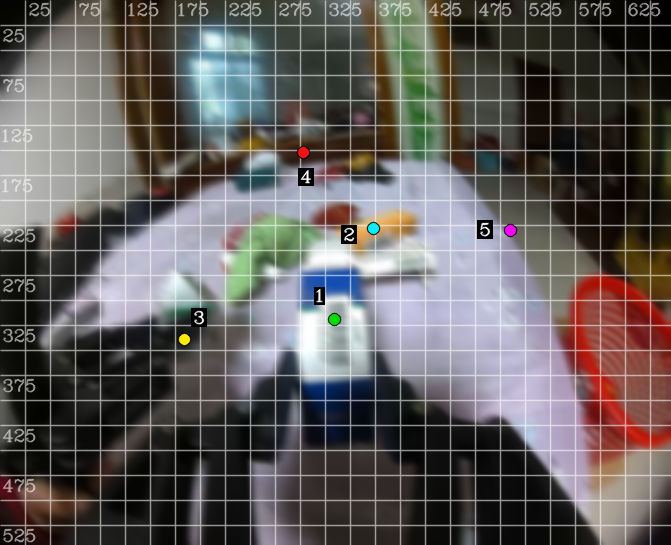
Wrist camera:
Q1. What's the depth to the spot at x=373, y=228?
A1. around 31.5 centimetres

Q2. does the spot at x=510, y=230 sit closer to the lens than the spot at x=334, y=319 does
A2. no

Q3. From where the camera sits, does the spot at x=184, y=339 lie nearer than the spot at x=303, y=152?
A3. yes

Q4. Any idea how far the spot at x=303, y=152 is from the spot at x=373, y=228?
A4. around 78.5 centimetres

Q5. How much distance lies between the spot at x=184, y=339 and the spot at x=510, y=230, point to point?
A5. around 231.0 centimetres

